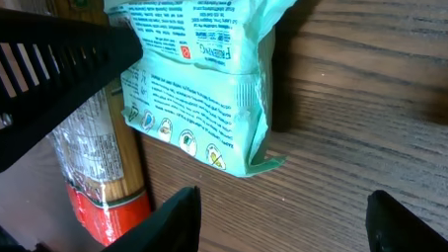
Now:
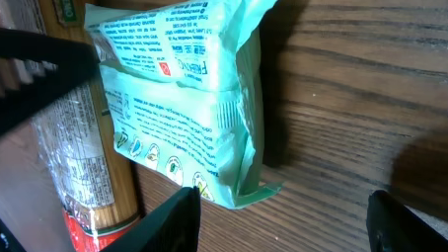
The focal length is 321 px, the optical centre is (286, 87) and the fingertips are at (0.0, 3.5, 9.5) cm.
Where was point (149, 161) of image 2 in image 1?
[162, 134]
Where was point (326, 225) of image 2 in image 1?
[329, 185]
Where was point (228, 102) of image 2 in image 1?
[247, 84]
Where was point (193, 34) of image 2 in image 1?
[219, 23]
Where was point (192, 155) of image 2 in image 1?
[206, 129]
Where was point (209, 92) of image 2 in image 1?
[231, 74]
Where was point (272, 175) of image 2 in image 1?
[281, 144]
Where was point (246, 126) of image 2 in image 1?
[261, 105]
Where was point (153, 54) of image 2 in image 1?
[176, 38]
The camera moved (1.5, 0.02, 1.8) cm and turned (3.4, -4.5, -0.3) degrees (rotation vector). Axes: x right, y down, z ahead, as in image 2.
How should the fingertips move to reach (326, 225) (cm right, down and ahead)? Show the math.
In image 1: (329, 185)
Lens distortion: small
Corrected for the turn = (329, 185) rotated by (-3.4, 4.5, 0.3) degrees = (356, 208)
Parallax in x = 356 - 326 = 30 px
Pixels from centre = 356 - 286 = 70 px
Depth = (focal length * move right - pixels from centre * move ahead) / parallax = (321 * 1.5 - 70 * 1.8) / 30 = (481.5 - 126) / 30 = 355.5 / 30 = 11.8 cm
Right of the camera = (x - centre x) * depth / focal length = (326 - 286) * 11.8 / 321 = 1.5 cm
Down from the camera = (y - centre y) * depth / focal length = (225 - 87) * 11.8 / 321 = 5.1 cm
From the fingertips = (right, down, depth) - fingertips = (1.5, 5.1, 11.8) - (0.0, 3.5, 9.5) = (1.5, 1.6, 2.3) cm
Would closing now pinch that exact spot? no
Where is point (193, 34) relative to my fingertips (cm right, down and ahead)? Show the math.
In image 1: (219, 23)
Lens distortion: small
Corrected for the turn = (219, 23) rotated by (-3.4, 4.5, 0.3) degrees = (246, 43)
Parallax in x = 246 - 193 = 53 px
Pixels from centre = 246 - 286 = -40 px
Depth = (focal length * move right - pixels from centre * move ahead) / parallax = (321 * 1.5 - (-40) * 1.8) / 53 = (481.5 - (-72)) / 53 = 553.5 / 53 = 10.4 cm
Right of the camera = (x - centre x) * depth / focal length = (193 - 286) * 10.4 / 321 = -3.0 cm
Down from the camera = (y - centre y) * depth / focal length = (34 - 87) * 10.4 / 321 = -1.7 cm
From the fingertips = (right, down, depth) - fingertips = (-3.0, -1.7, 10.4) - (0.0, 3.5, 9.5) = (-3.0, -5.2, 0.9) cm
Would closing now pinch that exact spot? no
